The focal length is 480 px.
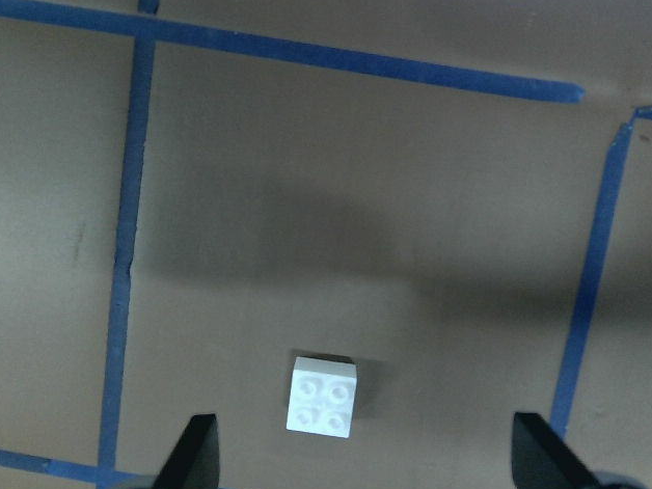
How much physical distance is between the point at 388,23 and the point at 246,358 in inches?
7.29

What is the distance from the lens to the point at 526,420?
0.450 feet

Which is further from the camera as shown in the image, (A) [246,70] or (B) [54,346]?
(B) [54,346]

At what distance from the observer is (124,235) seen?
0.825ft

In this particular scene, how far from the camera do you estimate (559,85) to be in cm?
23.4

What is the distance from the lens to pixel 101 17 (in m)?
0.238

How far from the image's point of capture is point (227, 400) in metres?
0.261

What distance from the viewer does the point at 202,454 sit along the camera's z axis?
0.421 feet

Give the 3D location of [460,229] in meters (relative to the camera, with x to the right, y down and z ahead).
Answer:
(0.068, -0.007, 0.245)

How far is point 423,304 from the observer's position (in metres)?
0.250

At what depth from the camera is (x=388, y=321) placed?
25.2 centimetres

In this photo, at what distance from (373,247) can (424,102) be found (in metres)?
0.076

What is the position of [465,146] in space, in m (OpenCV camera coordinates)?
(0.069, -0.049, 0.239)

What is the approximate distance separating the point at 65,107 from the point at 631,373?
1.058 feet

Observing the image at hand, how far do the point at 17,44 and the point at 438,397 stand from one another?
281 millimetres

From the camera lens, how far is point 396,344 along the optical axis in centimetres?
25.4

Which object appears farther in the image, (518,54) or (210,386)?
(210,386)

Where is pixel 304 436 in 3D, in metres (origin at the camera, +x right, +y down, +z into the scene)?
(-0.012, 0.105, 0.262)

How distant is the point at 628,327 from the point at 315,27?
0.220 meters

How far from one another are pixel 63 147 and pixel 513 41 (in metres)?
0.230

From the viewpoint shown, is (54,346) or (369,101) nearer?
(369,101)
